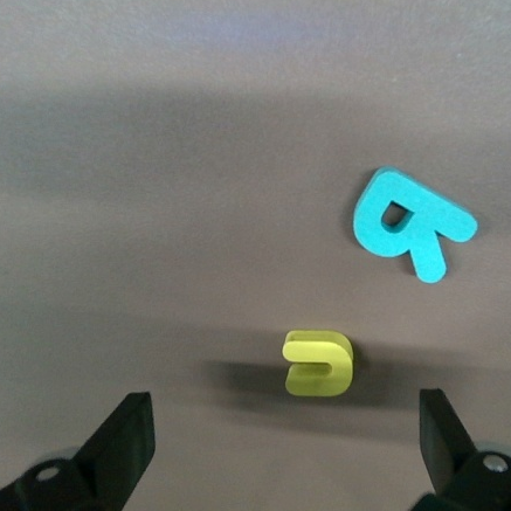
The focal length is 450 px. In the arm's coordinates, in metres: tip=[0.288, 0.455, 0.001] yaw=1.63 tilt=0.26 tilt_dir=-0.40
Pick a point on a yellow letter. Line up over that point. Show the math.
Yellow letter: pixel (319, 361)
Spot straight below the gripper: (289, 386)
Error right in the picture ≈ 0.012 m
Error up in the picture ≈ 0.016 m
Picture right, in the arm's axes = (cos(yaw), sin(yaw)) = (cos(1.63), sin(1.63)) = (-0.059, 0.998)
Picture up, in the arm's axes = (-sin(yaw), cos(yaw)) = (-0.998, -0.059)
Move = error right × picture right + error up × picture up = 0.012 × (-0.059, 0.998) + 0.016 × (-0.998, -0.059) = (-0.017, 0.011) m
Goal = tip + move = (0.288, 0.455) + (-0.017, 0.011) = (0.271, 0.466) m
Distance to move = √((-0.017)² + 0.011²) = 0.02025 m
Already lined up (within 0.02 m)? 0.02025 ≥ 0.02, so no
